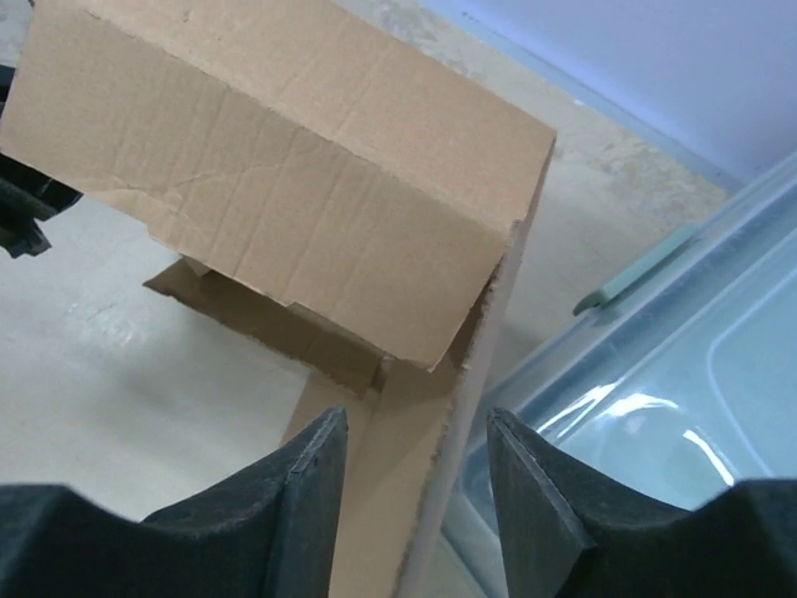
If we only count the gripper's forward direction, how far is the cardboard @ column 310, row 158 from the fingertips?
Looks like 75 millimetres.

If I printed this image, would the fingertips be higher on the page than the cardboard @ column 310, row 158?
No.

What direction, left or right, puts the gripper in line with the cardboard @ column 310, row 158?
Left for the cardboard @ column 310, row 158.

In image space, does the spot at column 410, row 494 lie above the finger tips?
No.

